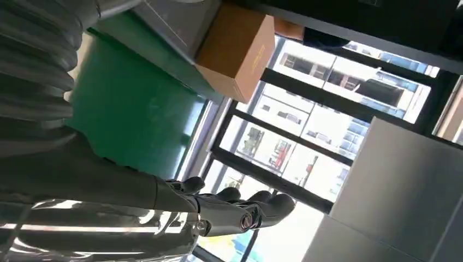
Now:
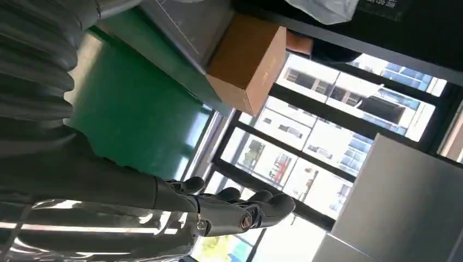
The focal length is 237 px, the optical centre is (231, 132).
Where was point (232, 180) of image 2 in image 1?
[232, 168]
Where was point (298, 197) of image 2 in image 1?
[299, 183]
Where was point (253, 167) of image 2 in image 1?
[253, 154]
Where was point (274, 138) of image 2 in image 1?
[272, 125]
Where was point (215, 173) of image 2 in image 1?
[215, 161]
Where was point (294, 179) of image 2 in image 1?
[293, 165]
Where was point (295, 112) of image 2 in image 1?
[293, 98]
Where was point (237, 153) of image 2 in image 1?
[236, 141]
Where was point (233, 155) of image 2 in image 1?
[232, 143]
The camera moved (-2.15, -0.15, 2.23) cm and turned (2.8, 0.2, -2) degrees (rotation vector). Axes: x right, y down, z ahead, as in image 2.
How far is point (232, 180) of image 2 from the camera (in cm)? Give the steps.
In image 1: (232, 168)
Lens distortion: small
With the camera's turn undone = (232, 168) rotated by (-2.8, -0.2, 2) degrees = (230, 180)
Parallax in x = 230 - 232 = -2 px, too small to triangulate
Depth ≈ 283.4 cm
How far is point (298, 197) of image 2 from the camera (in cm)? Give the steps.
In image 1: (299, 183)
Lens distortion: small
With the camera's turn undone = (299, 183) rotated by (-2.8, -0.2, 2) degrees = (297, 198)
Parallax in x = 297 - 298 = -1 px, too small to triangulate
Depth ≈ 268.3 cm
